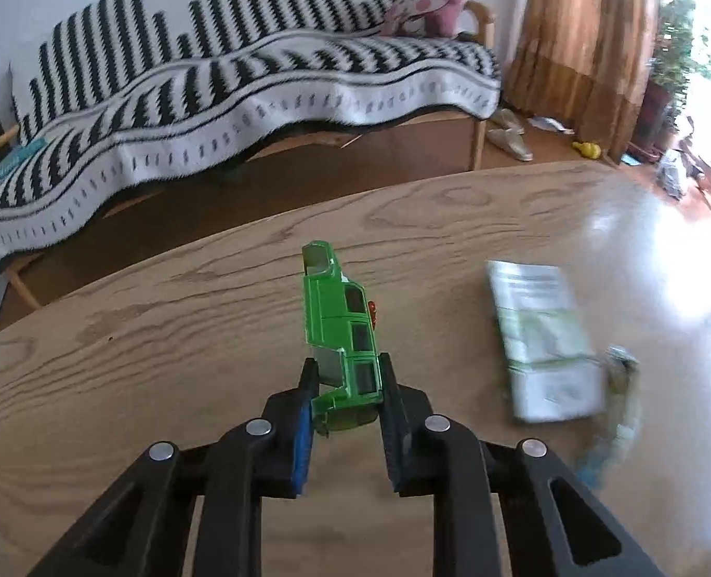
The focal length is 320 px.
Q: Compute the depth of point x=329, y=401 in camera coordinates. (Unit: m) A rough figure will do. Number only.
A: 0.10
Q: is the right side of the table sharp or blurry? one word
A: Blurry
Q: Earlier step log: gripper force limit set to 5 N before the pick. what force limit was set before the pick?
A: 5 N
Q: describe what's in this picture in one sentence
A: A black gripper holds a green toy vehicle above a wooden table with a flat white and green packet on it, and a seat draped in a black-and-white patterned cover is in the background.
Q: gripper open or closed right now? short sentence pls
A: It's closed on an object.
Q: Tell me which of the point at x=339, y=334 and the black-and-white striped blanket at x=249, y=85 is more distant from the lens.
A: black-and-white striped blanket
